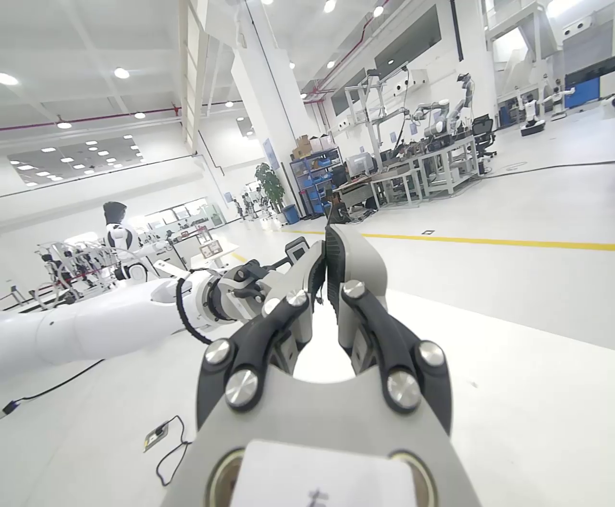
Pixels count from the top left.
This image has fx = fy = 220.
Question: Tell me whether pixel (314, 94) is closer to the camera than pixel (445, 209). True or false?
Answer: false

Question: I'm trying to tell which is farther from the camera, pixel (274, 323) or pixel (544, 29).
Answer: pixel (544, 29)

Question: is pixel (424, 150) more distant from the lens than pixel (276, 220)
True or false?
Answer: false

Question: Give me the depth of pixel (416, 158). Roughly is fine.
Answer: approximately 362 cm

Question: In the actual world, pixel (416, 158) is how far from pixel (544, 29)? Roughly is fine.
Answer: approximately 394 cm

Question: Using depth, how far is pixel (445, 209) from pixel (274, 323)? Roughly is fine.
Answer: approximately 355 cm

